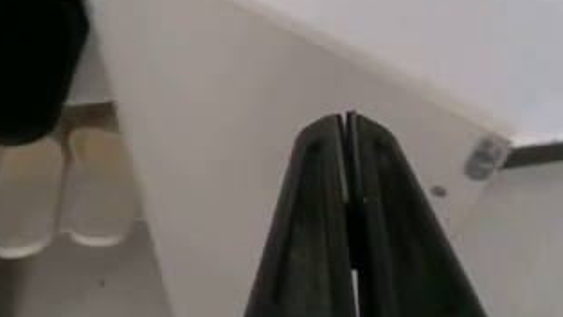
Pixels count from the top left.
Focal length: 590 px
Need the farther of the spot at column 116, row 182 and the spot at column 94, row 89 from the camera. Tell me briefly. I'd go with the spot at column 116, row 182.
quick q: the spot at column 495, row 290 farther from cam than the spot at column 317, row 13? Reply YES or NO. YES
Compute the depth of the spot at column 65, row 2 in camera coordinates. Tell me briefly. The camera is 592 millimeters from the spot at column 65, row 2.
Tell me: the spot at column 117, row 184 or the spot at column 160, row 294, which is nearer the camera? Tell me briefly. the spot at column 117, row 184
What's the as-the-crow-flies distance from the spot at column 116, row 182 to the spot at column 317, row 13? Tell me briefly. Close to 343 millimeters.
